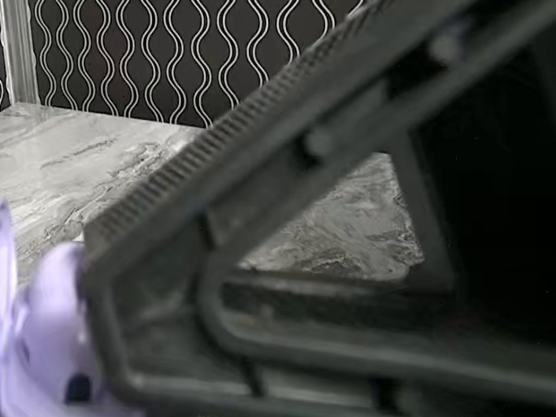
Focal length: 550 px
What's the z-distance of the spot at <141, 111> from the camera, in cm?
85.6

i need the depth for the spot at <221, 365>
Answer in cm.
6.8

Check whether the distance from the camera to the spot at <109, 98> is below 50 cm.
No.

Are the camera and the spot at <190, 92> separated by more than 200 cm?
No.

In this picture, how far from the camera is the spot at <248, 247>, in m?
0.066

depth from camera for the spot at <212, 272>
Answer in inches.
2.6

